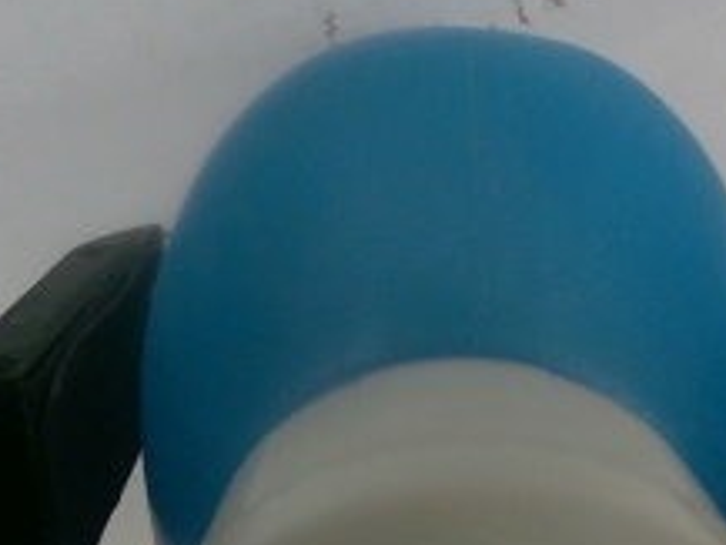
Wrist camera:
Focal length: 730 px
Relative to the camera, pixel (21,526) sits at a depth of 7 cm.
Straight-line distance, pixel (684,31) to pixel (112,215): 18 cm.
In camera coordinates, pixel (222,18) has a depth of 20 cm.
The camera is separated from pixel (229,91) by 21 cm.
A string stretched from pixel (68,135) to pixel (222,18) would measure 6 cm.
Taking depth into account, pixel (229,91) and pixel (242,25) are 2 cm apart.
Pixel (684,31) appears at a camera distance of 20 cm.
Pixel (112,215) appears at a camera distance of 22 cm.
